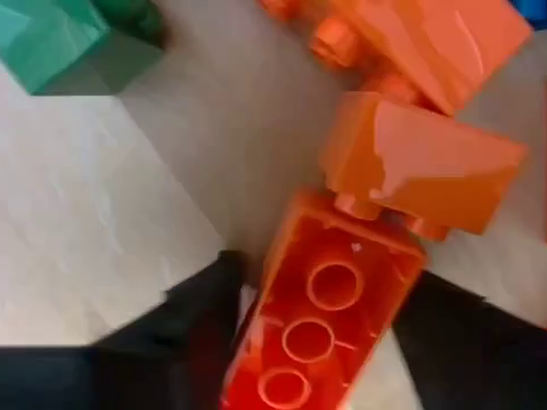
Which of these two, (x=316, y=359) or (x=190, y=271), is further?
(x=190, y=271)

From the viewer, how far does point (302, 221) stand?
6.4cm

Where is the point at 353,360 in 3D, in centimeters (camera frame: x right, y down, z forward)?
(1.6, 3.1, 7.2)

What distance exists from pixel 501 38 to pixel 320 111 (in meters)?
0.04

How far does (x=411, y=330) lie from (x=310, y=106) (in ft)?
0.18

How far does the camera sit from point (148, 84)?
7.8 centimetres

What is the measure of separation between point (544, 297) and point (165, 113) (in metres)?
0.11

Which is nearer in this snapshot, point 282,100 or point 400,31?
point 400,31

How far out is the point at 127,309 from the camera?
96 mm

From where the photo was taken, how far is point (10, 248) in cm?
9.0

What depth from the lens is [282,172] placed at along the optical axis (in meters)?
0.08

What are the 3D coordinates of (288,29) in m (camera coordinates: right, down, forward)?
(0.003, -0.036, 0.074)

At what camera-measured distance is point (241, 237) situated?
8.9 cm

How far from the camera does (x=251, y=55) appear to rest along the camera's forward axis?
0.247ft

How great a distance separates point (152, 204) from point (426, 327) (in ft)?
0.22

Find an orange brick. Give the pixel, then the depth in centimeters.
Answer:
(328, 302), 6.7 centimeters

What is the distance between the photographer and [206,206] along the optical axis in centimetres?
8.6
